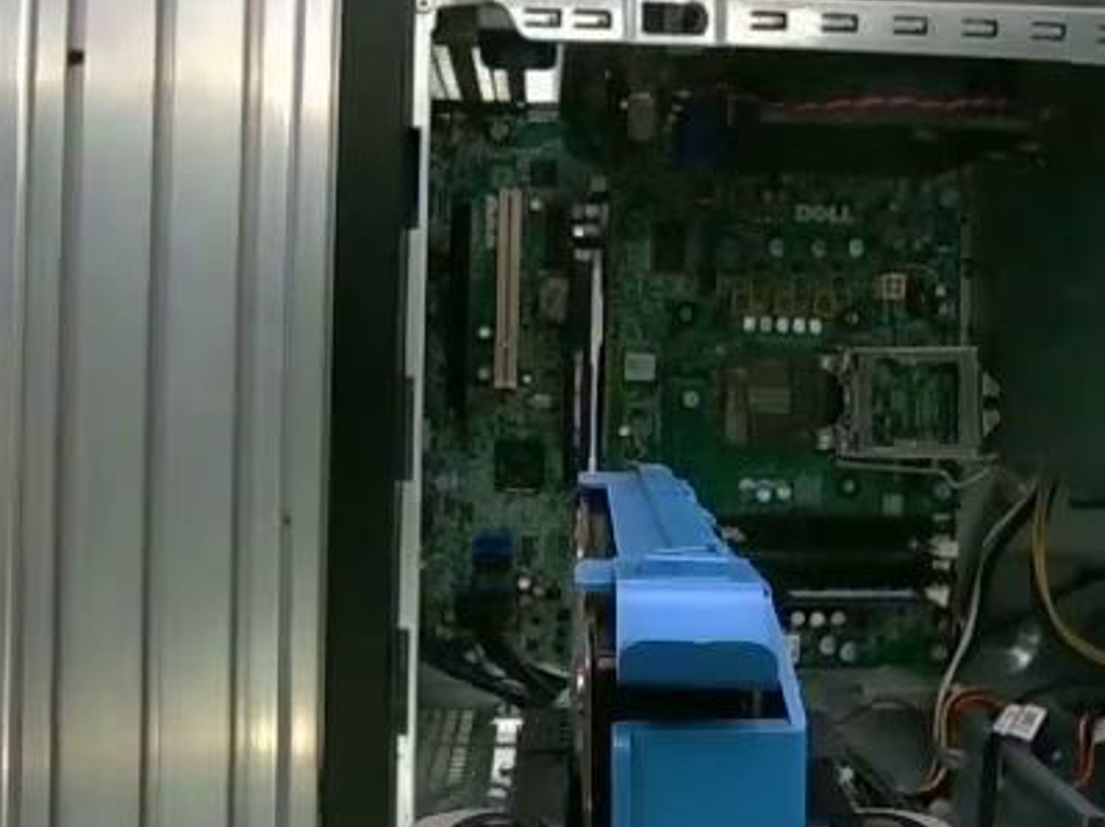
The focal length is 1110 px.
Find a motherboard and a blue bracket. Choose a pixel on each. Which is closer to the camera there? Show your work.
Motherboard: pixel (751, 331), depth ≈ 49.0 cm
Blue bracket: pixel (706, 789), depth ≈ 11.7 cm
Depths: 11.7 < 49.0
Answer: blue bracket
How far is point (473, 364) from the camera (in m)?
0.480
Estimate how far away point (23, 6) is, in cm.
49.8
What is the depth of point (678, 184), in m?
0.491
